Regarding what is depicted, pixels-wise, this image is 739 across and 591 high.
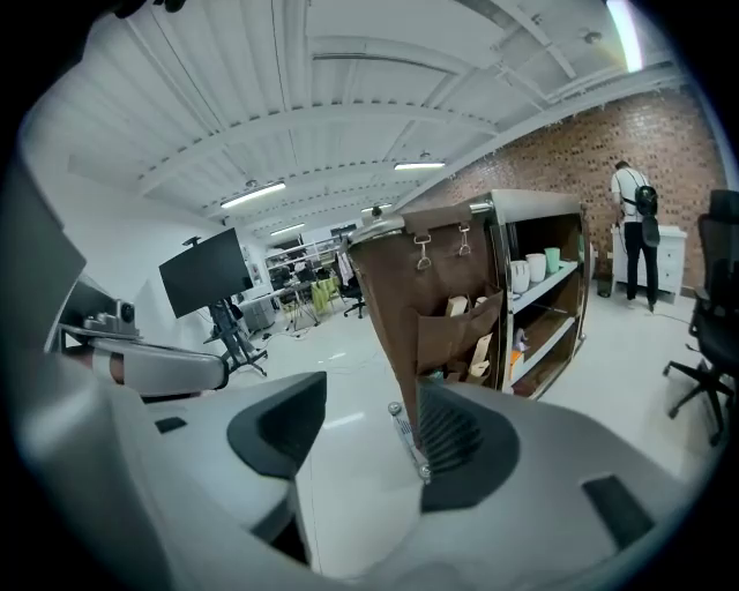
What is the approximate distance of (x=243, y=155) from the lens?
1.76 meters

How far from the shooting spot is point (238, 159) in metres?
1.80

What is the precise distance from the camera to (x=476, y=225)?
0.33 m

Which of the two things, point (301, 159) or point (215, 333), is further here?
point (301, 159)

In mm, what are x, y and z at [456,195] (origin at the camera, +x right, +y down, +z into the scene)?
(1971, -2304, 3508)

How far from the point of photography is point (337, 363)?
1.74m

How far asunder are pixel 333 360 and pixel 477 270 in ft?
5.83

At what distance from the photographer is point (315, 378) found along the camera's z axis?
3.39 inches

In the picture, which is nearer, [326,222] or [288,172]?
[288,172]

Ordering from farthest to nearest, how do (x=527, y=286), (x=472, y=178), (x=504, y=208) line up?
1. (x=472, y=178)
2. (x=527, y=286)
3. (x=504, y=208)

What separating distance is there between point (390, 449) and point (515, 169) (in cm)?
401.6

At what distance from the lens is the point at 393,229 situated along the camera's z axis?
284 millimetres

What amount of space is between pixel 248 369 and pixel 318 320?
4.940ft

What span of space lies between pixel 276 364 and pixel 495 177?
15.514 ft

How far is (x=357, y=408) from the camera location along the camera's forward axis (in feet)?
3.65

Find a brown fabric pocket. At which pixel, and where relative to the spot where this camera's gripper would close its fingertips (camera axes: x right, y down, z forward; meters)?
(462, 329), offset (0.191, 0.019, 0.221)

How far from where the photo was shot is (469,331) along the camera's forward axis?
1.148ft

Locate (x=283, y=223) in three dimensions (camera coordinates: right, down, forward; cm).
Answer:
(-230.1, -183.9, 403.9)
